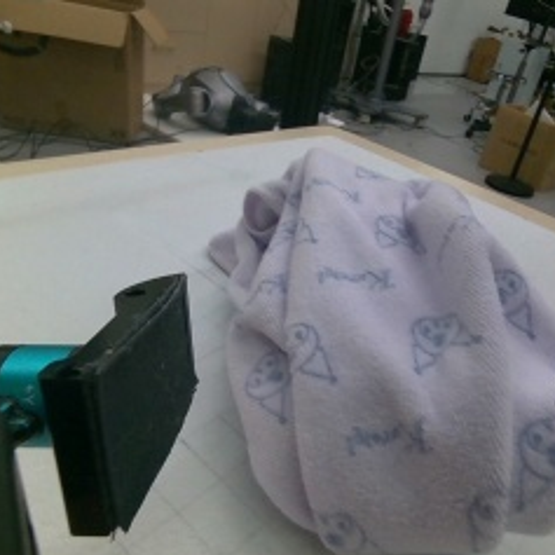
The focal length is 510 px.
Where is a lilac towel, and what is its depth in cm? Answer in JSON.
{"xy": [420, 450], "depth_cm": 14.2}
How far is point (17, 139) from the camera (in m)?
2.02
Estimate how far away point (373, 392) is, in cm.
14.9
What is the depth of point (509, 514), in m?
0.15
